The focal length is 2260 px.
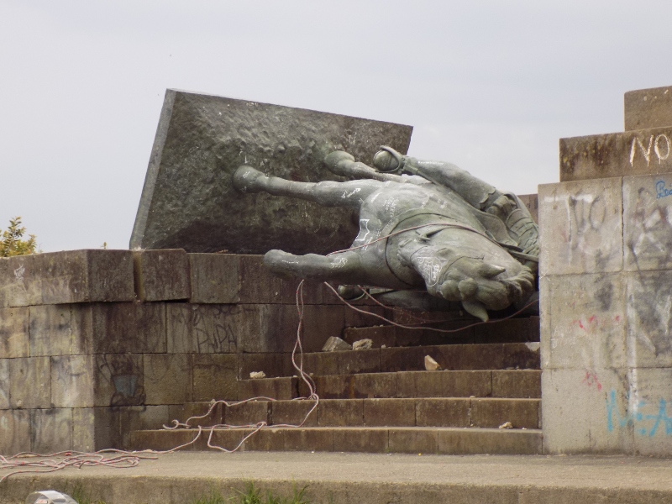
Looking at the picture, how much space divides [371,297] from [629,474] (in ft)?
29.9

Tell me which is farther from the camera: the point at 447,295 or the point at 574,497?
the point at 447,295

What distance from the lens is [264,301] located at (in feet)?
65.0

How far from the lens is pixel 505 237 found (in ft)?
61.2

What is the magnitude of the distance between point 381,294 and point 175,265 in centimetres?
179

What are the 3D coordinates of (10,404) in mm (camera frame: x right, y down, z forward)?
(-2735, 1281, 18980)

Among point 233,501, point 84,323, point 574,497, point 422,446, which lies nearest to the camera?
point 574,497

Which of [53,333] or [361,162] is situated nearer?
[53,333]

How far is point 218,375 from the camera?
62.8 ft

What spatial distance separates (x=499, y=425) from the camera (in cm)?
1403

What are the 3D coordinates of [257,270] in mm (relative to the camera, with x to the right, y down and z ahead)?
(-689, 166, 19804)

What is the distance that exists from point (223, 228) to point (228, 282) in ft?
6.80

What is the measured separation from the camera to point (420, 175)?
1973cm

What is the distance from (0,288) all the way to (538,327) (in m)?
4.97

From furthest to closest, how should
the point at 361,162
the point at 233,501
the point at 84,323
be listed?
the point at 361,162 → the point at 84,323 → the point at 233,501

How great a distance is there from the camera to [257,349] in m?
19.7

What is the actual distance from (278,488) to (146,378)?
7.34 m

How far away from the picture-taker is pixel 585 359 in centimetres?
1257

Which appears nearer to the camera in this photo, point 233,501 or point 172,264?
point 233,501

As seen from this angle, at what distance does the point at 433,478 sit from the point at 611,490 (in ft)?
4.60

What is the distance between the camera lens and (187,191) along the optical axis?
20854 mm

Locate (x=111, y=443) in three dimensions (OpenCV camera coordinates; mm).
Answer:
(-1772, 1507, 17811)

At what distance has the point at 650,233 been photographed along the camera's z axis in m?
12.2
